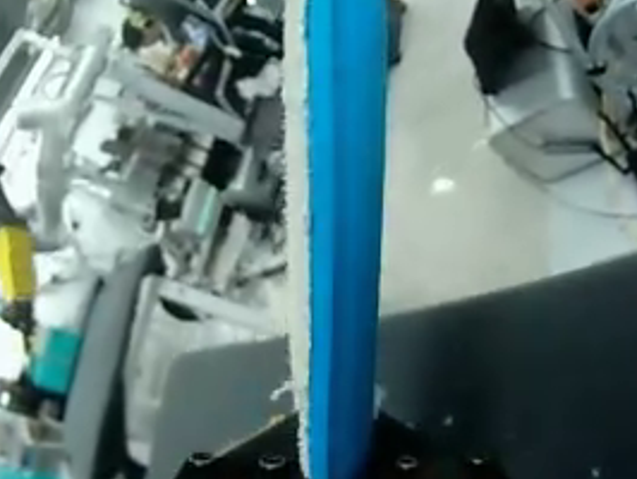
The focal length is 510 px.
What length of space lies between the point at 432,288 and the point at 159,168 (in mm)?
3263

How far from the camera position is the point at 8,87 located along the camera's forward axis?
13.916 feet

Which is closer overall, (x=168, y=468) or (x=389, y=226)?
(x=168, y=468)

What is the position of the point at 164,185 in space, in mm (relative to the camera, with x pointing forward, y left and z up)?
(4119, 1302, 450)

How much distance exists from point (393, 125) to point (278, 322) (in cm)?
89.7

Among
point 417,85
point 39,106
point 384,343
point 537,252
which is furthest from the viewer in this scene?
point 417,85

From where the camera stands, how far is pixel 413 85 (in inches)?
75.73

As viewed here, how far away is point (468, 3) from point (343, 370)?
2.041 metres

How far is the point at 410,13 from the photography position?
2175mm

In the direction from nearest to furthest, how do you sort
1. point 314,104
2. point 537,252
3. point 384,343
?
1. point 314,104
2. point 384,343
3. point 537,252

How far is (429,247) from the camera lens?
1478 mm

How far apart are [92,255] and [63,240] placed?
3.507 metres

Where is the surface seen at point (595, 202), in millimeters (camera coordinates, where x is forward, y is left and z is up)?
(919, -560, 74)

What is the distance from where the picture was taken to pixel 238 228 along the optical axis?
3.025m

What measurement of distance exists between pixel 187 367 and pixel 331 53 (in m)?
0.637

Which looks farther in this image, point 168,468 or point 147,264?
point 147,264

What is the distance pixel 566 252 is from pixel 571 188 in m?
0.147

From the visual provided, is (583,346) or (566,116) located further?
(566,116)

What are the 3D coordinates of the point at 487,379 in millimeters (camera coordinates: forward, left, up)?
(235, -83, -70)

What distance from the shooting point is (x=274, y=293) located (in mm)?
2258

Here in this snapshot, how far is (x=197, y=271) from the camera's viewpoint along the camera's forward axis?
3233 mm

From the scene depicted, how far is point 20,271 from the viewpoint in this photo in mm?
234

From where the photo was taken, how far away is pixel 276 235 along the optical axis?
230.1 centimetres
